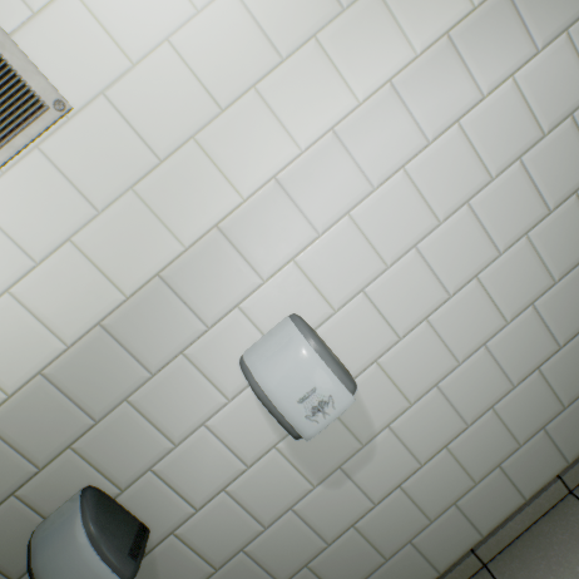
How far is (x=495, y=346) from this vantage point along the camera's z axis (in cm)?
156

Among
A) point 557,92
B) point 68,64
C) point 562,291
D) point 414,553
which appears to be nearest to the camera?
point 68,64

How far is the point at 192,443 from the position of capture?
57.2 inches

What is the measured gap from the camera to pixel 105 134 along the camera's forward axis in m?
1.25

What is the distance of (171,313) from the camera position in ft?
4.49

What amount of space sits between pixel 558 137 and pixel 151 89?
1.42 meters

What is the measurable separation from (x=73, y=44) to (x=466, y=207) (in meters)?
1.36

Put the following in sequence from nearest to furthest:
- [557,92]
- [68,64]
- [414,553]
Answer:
[68,64], [557,92], [414,553]

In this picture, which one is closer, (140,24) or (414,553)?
(140,24)

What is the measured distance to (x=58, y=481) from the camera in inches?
55.6

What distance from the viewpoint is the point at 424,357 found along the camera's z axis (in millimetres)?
1523

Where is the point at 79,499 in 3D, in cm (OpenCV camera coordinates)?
(-71, 71, 137)

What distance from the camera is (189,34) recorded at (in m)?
1.24

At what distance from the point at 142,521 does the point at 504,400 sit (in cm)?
149

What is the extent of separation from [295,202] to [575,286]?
1.18 meters

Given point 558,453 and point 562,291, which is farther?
point 558,453

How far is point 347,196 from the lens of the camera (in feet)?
4.53

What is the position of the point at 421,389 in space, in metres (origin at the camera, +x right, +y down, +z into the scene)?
(0.52, 0.39, 1.54)

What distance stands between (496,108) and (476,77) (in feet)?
0.43

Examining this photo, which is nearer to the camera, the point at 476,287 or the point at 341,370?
the point at 341,370

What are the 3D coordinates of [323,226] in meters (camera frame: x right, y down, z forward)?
(0.12, -0.22, 1.39)

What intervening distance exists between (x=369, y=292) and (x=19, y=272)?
1142 mm

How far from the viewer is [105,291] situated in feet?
4.36
